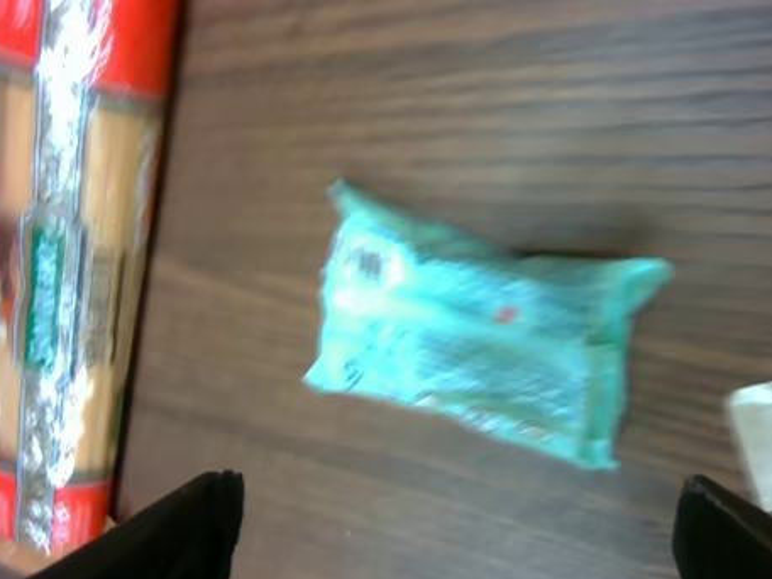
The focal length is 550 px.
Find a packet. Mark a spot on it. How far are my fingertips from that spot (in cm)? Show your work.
Where the fingertips would meet: pixel (452, 504), depth ≈ 9.5 cm
Packet: pixel (476, 336), depth ≈ 18.9 cm
Ahead = object depth − fingertip depth = 18.9 − 9.5 = 9.4 cm
Right of the fingertips ≈ 0.8 cm
Down from the fingertips ≈ -2.3 cm
Straight-line distance = √(ahead² + right² + down²) = √(9.4² + 0.8² + (-2.3)²) = 9.7 cm
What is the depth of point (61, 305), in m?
0.231
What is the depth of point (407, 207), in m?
0.214
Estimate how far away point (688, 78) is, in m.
0.180
